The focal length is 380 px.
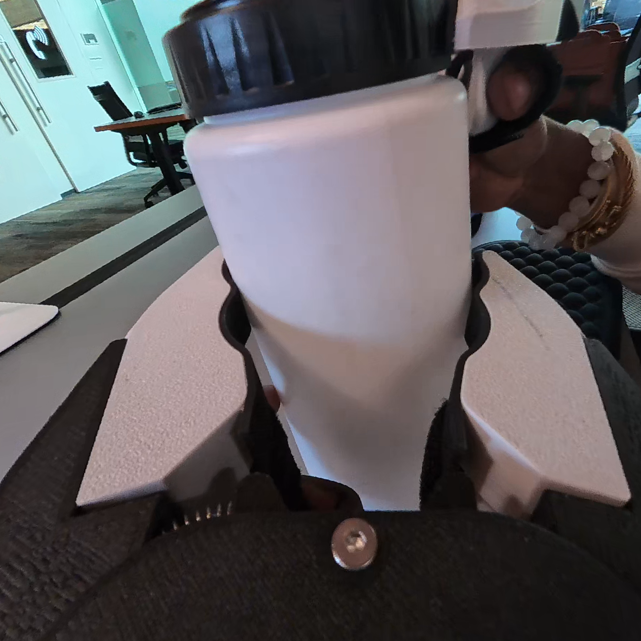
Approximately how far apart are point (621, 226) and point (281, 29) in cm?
22.9

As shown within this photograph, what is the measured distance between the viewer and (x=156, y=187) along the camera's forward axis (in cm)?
351.3

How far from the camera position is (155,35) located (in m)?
4.668

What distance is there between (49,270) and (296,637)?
2.238 ft

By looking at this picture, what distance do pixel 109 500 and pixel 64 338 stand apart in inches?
16.38

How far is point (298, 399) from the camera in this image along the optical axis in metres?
0.114

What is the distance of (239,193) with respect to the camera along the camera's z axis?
0.261 ft

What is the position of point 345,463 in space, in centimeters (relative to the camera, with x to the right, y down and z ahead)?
(0.9, 4.3, 12.2)

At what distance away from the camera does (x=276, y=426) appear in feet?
0.571

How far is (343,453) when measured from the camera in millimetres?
120

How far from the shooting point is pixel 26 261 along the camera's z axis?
2.949 m

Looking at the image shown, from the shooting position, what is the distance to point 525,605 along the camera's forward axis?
0.046 m

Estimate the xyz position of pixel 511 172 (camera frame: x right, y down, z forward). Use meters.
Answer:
(0.099, -0.076, 0.180)

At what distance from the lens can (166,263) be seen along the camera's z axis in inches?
20.62

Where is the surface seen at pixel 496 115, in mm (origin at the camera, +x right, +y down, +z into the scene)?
(54, -63, 106)

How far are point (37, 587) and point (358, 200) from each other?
0.074 metres
